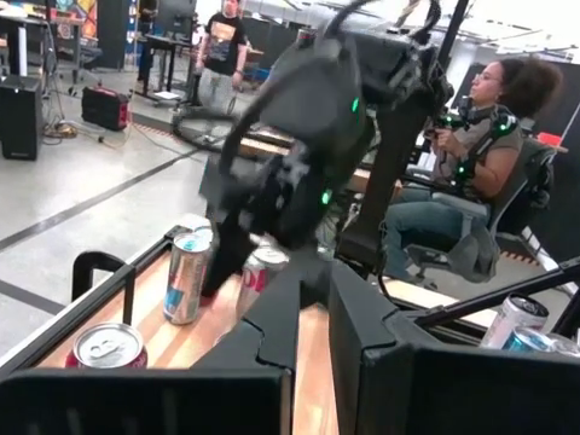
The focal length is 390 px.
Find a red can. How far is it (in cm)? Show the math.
Location: (108, 348)
Opposite edges: (74, 345), (143, 345)
Size in pixels = 143 - 74 = 69 px
True size ≈ 5.5 cm
Distance from the camera = focal length · true size / size in pixels = 390 · 5.5 / 69 = 31.1 cm
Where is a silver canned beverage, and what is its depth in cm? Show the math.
Location: (527, 340)
Opposite edges: (508, 339), (551, 339)
Size in pixels = 551 - 508 = 43 px
True size ≈ 5.7 cm
Distance from the camera = focal length · true size / size in pixels = 390 · 5.7 / 43 = 51.7 cm
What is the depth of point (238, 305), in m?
0.648
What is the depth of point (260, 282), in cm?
61.0
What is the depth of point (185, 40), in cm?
538.5
